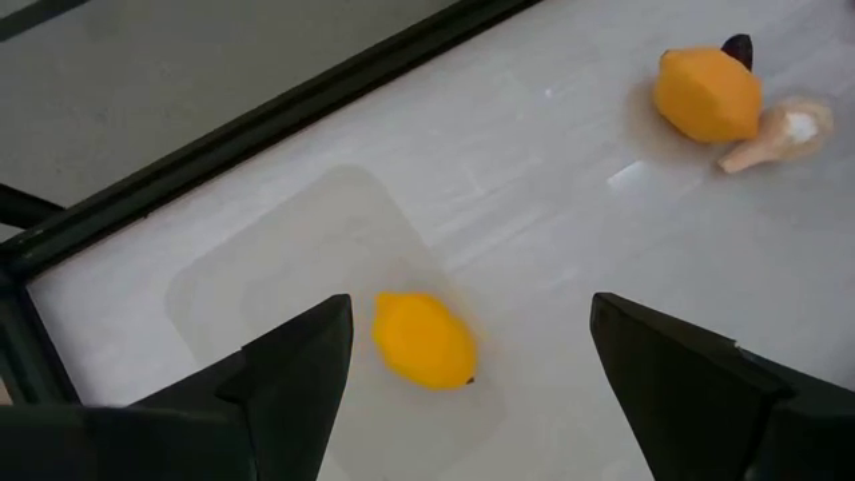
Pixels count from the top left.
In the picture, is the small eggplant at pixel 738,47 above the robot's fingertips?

yes

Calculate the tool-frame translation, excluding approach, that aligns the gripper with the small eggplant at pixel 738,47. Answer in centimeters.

21 centimeters right and 8 centimeters up

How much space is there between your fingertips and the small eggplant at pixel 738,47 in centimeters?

~33 centimeters

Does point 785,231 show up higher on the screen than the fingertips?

yes

